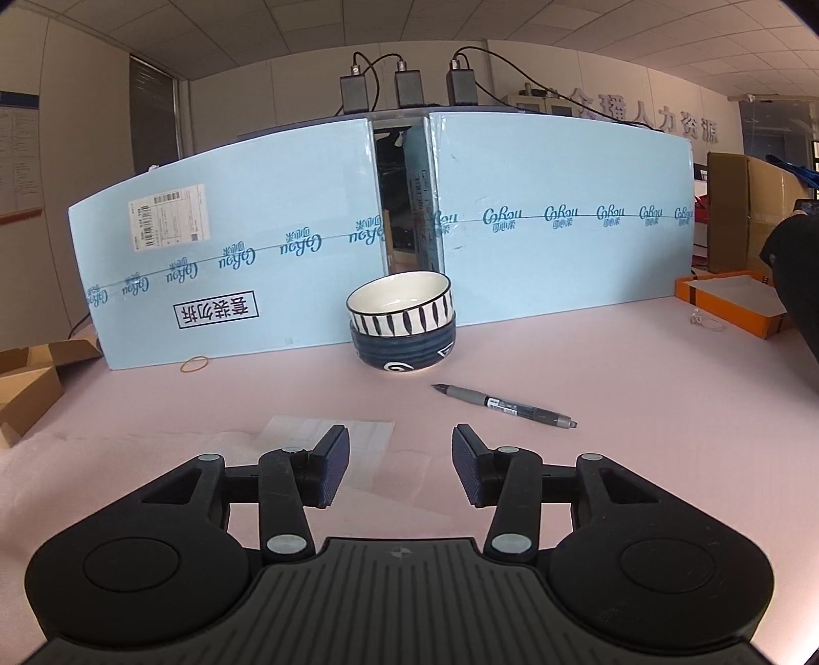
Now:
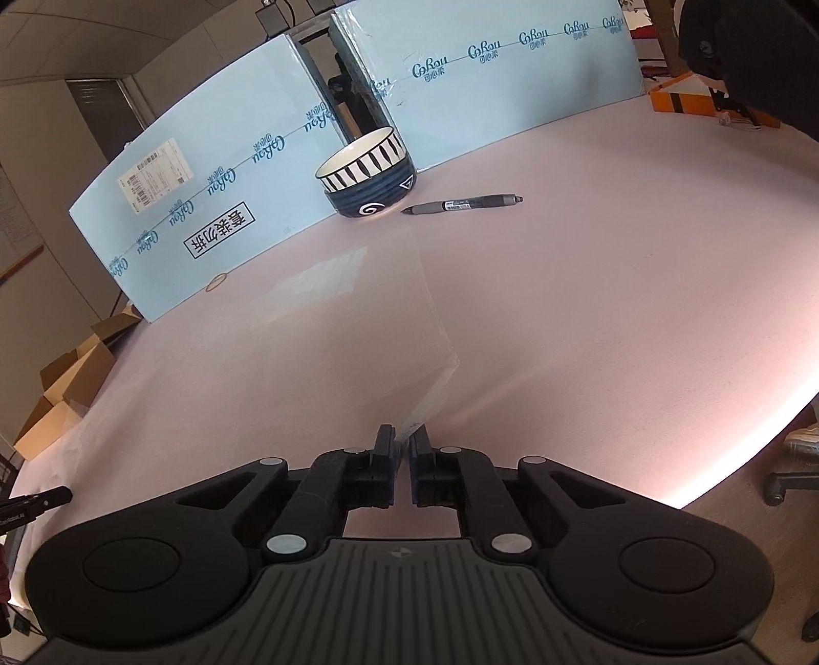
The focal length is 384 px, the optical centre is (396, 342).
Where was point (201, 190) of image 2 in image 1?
[213, 258]
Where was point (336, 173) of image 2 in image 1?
[374, 315]
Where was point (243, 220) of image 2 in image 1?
[246, 311]
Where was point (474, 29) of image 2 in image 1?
[559, 189]
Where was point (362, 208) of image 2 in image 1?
[388, 365]
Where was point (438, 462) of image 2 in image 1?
on the gripper
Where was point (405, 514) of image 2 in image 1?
out of view
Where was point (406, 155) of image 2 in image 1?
[453, 316]
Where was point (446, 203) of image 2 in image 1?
[489, 400]
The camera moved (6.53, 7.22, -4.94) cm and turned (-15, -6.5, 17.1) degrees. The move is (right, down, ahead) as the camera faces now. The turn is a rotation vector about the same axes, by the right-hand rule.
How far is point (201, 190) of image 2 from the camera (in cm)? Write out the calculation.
In image 1: (213, 258)
Lens distortion: too large to triangulate
Depth ≈ 48.9 cm
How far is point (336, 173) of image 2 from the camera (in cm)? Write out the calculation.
In image 1: (374, 315)
Lens distortion: too large to triangulate
Depth ≈ 39.1 cm
